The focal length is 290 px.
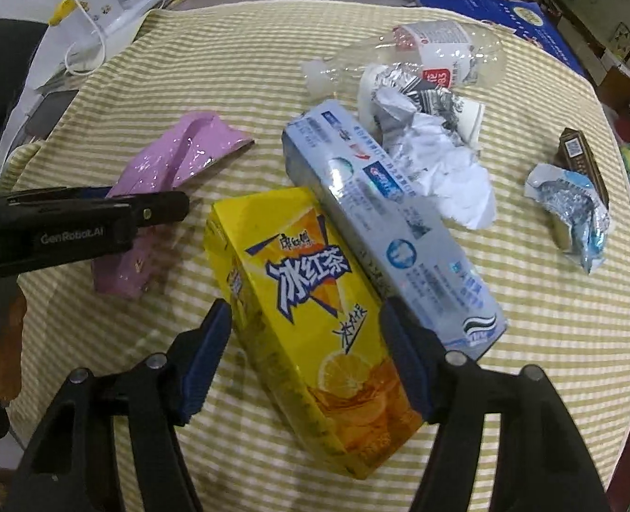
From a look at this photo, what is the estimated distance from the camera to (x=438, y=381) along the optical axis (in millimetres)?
73

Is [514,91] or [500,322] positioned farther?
[514,91]

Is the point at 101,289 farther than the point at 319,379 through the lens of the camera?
Yes

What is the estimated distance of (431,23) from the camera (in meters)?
0.156

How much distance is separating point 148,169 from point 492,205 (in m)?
0.201

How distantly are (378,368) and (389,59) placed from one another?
19.4 cm

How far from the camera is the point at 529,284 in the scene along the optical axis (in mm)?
152

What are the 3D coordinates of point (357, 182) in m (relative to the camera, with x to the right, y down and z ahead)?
(0.019, -0.033, 0.126)

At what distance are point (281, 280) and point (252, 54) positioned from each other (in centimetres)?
24.3

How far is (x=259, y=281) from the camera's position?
0.116 meters

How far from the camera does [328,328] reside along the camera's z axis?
115mm

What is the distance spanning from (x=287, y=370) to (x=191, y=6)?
0.511 meters

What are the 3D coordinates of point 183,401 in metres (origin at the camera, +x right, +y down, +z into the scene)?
(-0.036, 0.041, 0.066)

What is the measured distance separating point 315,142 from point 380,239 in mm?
57

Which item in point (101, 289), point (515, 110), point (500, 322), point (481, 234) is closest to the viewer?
point (500, 322)

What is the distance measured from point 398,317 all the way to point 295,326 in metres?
0.040

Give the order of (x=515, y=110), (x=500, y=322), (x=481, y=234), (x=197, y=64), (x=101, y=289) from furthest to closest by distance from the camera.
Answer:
1. (x=197, y=64)
2. (x=515, y=110)
3. (x=481, y=234)
4. (x=101, y=289)
5. (x=500, y=322)

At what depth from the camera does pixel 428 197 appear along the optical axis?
133mm

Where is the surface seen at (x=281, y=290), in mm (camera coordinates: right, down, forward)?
(-13, 14, 117)

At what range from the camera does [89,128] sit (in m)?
0.223

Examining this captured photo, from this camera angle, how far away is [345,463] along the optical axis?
9.5cm

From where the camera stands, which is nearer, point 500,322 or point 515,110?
point 500,322

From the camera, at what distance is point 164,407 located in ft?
0.197
